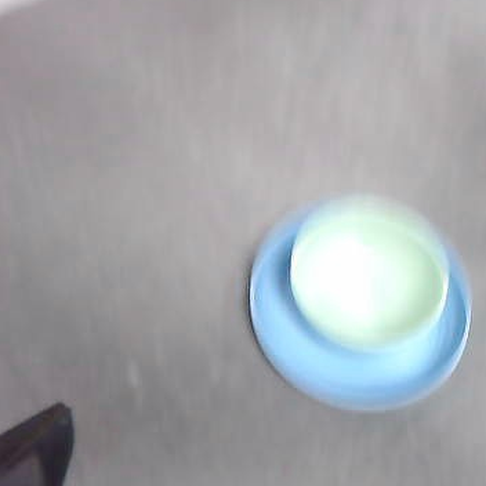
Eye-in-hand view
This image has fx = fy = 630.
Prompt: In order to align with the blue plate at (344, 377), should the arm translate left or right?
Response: right

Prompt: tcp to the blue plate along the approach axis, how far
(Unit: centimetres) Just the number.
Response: 36.8

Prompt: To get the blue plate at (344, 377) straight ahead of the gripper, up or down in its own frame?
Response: down

